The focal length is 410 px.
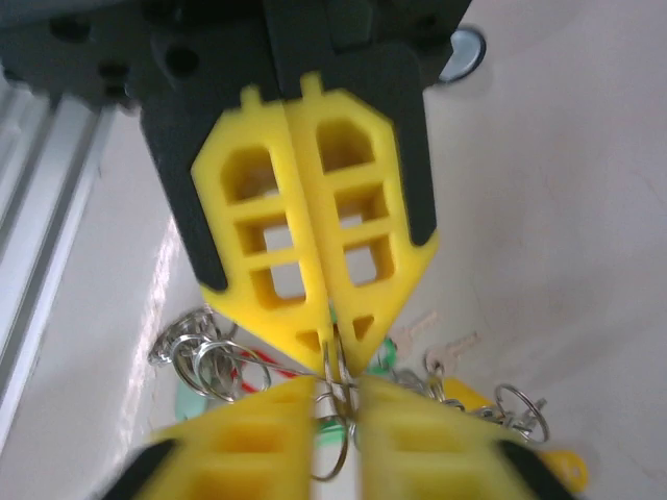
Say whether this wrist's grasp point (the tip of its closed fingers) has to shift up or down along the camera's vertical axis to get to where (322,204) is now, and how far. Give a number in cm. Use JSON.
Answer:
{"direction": "up", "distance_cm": 4.3}

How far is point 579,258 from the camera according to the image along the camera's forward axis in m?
0.261

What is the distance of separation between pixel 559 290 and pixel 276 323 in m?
0.227

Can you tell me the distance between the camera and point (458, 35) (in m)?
0.288

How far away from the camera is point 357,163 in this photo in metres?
0.090

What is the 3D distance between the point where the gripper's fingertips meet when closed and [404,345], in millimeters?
153

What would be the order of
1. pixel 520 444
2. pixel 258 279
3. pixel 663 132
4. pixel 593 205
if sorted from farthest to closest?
pixel 663 132 → pixel 593 205 → pixel 258 279 → pixel 520 444

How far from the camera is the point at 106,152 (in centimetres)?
27.1

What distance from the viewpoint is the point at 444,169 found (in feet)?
0.908

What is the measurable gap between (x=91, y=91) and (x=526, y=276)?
24.7 cm

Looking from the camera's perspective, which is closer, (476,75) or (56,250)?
(56,250)

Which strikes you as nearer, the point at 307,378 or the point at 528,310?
the point at 307,378

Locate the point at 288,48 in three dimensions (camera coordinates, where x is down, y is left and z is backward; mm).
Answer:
(-36, 8, -73)

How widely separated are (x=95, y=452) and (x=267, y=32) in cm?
23.4

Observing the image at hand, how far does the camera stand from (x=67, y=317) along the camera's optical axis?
9.31 inches

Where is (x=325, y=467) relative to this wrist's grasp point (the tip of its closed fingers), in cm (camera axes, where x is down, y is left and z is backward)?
(8.2, 0.4, -12.4)

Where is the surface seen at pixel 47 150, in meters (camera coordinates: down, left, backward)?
(-0.066, 0.189, -0.269)

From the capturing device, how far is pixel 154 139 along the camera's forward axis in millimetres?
75

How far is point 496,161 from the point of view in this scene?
281mm

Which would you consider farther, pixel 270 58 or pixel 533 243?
pixel 533 243

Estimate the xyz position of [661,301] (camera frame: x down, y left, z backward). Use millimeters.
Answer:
(32, -207, -254)

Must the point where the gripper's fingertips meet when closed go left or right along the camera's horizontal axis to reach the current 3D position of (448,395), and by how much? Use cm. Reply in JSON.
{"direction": "right", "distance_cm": 6.4}

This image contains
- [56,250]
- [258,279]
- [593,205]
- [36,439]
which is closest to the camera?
[258,279]

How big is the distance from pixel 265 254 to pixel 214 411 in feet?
0.101

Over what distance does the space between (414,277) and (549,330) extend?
19.9 cm

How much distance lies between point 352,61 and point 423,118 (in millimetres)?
17

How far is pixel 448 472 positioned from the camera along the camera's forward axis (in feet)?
0.191
